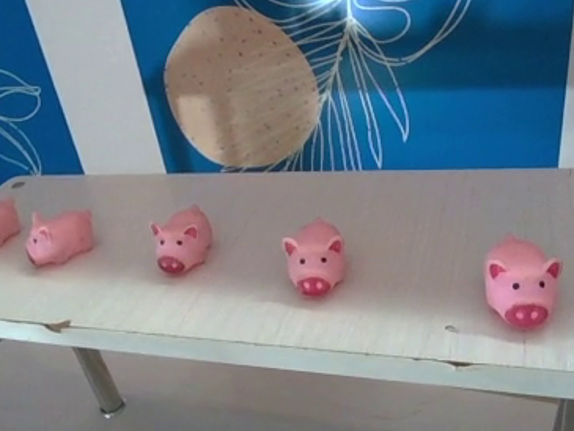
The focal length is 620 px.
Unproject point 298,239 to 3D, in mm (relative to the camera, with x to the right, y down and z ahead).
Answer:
(6, 14, 335)

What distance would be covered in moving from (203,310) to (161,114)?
40.2 cm

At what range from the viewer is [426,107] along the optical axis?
0.585 m

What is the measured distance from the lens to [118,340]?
335 millimetres

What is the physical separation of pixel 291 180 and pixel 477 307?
0.197 metres

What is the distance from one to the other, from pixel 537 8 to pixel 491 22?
0.114ft

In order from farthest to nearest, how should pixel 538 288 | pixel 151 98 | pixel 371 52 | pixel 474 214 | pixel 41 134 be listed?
1. pixel 41 134
2. pixel 151 98
3. pixel 371 52
4. pixel 474 214
5. pixel 538 288

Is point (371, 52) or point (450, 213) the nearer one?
point (450, 213)

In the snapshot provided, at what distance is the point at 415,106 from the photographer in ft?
1.928

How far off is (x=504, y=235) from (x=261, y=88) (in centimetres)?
34.1

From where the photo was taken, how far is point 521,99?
0.553 m

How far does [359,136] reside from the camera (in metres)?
0.623

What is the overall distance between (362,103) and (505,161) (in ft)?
0.468

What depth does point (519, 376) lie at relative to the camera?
270mm

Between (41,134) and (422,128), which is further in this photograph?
(41,134)

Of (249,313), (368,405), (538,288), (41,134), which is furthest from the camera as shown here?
(41,134)

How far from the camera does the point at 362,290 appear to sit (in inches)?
13.10

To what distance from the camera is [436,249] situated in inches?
14.03

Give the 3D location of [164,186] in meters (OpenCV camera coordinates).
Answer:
(-0.098, -0.023, 0.492)

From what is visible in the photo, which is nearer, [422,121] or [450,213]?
[450,213]

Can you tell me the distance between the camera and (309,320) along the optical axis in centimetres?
31.6

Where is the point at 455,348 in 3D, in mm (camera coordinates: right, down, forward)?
(77, 61, 284)

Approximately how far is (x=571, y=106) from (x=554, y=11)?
80 mm
